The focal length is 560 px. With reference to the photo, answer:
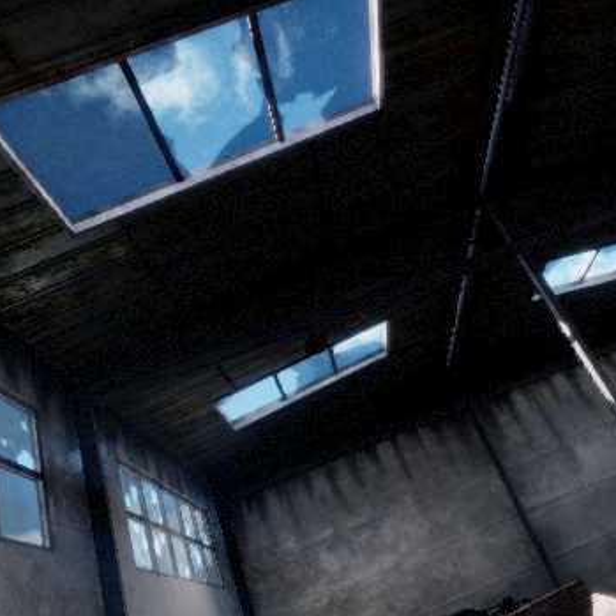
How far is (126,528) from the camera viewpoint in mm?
9606

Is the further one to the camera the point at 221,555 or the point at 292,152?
the point at 221,555

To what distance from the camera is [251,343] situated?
9642mm

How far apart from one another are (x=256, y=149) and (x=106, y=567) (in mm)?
6217

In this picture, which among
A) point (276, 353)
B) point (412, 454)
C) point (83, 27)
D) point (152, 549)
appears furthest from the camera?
point (412, 454)

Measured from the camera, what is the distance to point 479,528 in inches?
591

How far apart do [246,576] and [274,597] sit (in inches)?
38.4

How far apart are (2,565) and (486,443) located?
12975 millimetres

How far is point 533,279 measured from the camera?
957 cm

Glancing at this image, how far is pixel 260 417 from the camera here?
47.1ft

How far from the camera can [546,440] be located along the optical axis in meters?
15.9

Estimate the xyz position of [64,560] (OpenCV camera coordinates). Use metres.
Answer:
(-3.06, 3.23, 7.37)

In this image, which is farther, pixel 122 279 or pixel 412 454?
pixel 412 454

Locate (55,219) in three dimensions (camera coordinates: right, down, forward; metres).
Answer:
(-3.00, -1.04, 7.24)

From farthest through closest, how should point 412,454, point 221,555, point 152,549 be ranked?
point 412,454 > point 221,555 > point 152,549

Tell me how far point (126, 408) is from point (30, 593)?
5110 mm

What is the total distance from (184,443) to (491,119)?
9.87 meters

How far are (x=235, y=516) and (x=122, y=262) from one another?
1038 cm

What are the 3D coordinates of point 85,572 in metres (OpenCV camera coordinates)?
(-2.95, 3.58, 7.75)

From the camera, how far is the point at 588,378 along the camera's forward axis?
16.7 metres

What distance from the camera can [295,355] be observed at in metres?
12.6

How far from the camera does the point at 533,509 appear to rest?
49.4 ft
